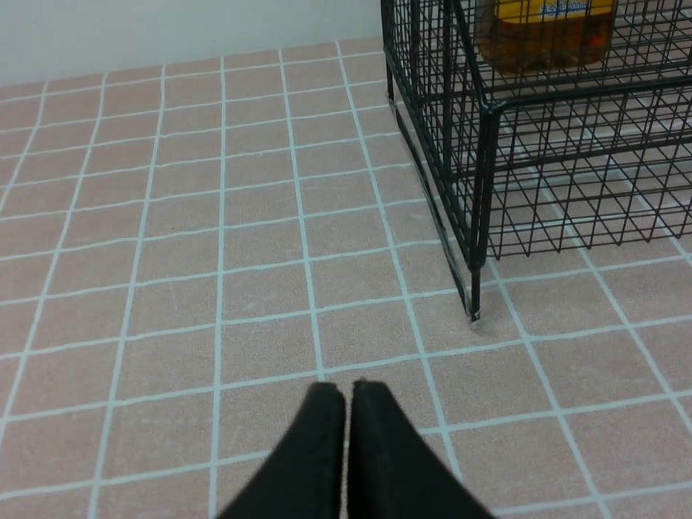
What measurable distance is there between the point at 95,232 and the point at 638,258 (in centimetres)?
31.2

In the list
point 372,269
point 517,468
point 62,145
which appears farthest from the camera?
point 62,145

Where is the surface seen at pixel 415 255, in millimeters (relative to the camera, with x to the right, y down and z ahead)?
(39, -2, 362)

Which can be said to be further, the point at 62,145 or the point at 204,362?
the point at 62,145

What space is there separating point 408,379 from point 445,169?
11.2cm

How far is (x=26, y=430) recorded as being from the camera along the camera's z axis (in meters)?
0.29

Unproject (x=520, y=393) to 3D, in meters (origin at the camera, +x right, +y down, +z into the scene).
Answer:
(0.077, 0.059, 0.288)

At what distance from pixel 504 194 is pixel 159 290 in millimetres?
206

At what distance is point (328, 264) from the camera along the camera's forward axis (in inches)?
14.22

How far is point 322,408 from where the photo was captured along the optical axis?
10.0 cm

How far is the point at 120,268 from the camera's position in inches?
14.61

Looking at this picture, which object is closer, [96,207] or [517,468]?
[517,468]

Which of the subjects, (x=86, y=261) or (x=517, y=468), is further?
(x=86, y=261)

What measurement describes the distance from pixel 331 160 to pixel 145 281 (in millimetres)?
149

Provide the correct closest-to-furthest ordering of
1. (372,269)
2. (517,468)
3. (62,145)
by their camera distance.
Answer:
1. (517,468)
2. (372,269)
3. (62,145)

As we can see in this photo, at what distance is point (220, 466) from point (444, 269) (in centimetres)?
15.5

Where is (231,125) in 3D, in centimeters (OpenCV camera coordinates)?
(-8.5, -10.0, 48.2)

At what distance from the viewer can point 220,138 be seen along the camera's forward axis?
1.535 feet

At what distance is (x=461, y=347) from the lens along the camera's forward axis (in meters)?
0.31

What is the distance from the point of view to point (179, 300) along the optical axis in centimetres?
34.9

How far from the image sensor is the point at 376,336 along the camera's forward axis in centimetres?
32.0

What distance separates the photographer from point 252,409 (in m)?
0.29

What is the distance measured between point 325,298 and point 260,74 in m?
0.27
